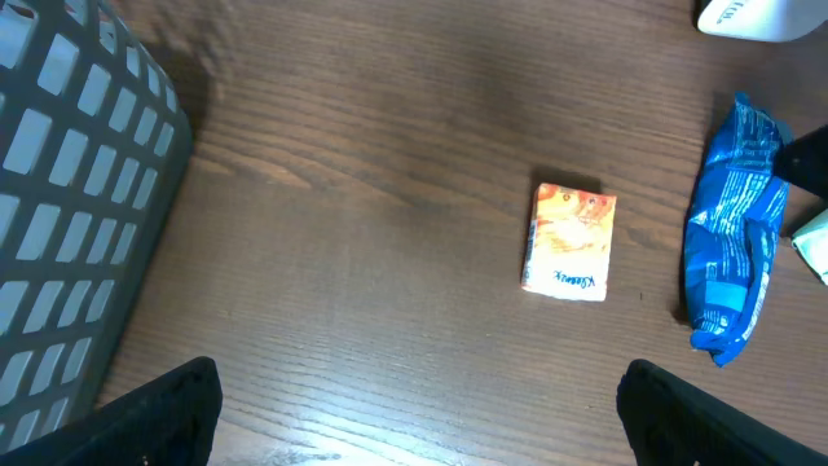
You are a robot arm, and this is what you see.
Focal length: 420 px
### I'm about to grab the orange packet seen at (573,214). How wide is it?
about 5.4 cm

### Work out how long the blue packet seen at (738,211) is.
about 17.7 cm

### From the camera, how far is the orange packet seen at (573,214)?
about 28.7 cm

